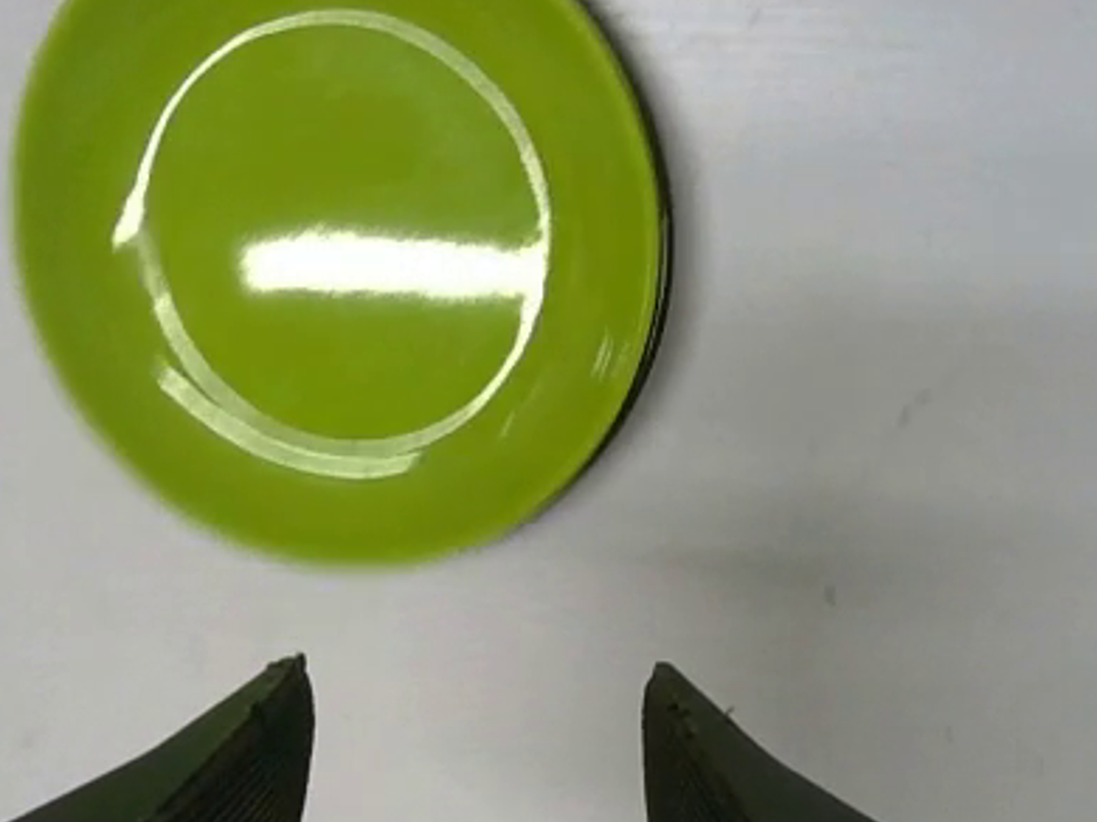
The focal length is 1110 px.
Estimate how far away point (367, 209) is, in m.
0.259
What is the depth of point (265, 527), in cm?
27.9
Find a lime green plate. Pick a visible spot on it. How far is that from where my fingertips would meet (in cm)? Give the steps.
Where the fingertips would meet: at (474, 685), depth: about 14.9 cm
Lime green plate: at (338, 209), depth: about 26.1 cm
Forward = object depth - fingertip depth = 26.1 - 14.9 = 11.2 cm
Right of the fingertips: about -3.7 cm
Down from the fingertips: about -10.0 cm
Distance = sqrt(forward^2 + right^2 + down^2) = sqrt(11.2^2 + (-3.7)^2 + (-10.0)^2) = 15.5 cm
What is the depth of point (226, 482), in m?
0.280
